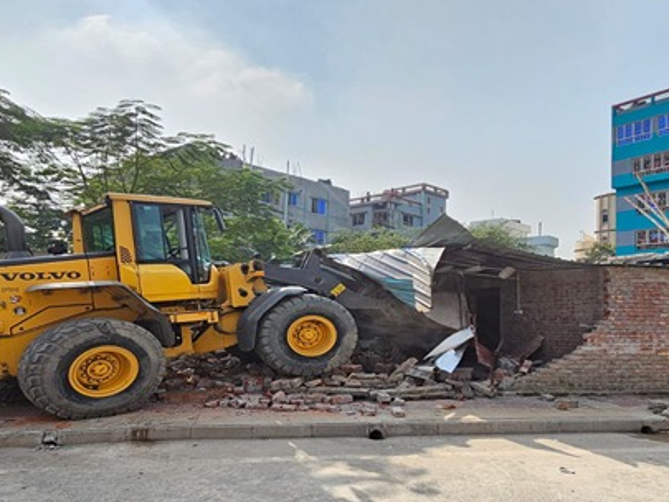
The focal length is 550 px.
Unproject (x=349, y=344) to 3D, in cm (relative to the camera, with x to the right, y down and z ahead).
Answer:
(22, 143, 819)

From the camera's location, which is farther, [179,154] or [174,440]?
[179,154]

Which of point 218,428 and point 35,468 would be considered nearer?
point 35,468

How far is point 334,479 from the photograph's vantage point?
15.0ft

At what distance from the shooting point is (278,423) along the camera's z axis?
621 cm

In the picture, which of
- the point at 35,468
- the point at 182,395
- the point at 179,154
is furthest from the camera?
the point at 179,154

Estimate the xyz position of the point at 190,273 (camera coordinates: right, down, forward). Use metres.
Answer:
(-2.03, 0.34, 7.78)

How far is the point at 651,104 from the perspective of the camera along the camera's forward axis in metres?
33.6

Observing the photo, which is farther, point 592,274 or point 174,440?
point 592,274

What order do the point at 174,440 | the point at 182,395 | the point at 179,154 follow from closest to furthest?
1. the point at 174,440
2. the point at 182,395
3. the point at 179,154

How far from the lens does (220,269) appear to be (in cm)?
828

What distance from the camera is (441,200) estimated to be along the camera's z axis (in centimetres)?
5736

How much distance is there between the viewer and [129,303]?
7.20m

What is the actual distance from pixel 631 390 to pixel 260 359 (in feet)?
19.9

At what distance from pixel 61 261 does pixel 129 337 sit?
53.3 inches

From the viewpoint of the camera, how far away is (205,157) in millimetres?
14072

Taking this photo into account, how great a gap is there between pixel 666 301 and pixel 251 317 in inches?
267

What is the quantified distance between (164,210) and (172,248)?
528 mm

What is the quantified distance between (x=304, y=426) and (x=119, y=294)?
3.00m

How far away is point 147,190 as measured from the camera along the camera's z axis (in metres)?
13.8

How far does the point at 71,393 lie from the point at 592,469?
571cm

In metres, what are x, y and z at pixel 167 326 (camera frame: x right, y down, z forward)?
(-2.21, 1.02, 7.25)

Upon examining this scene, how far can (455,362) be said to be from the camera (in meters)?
8.77
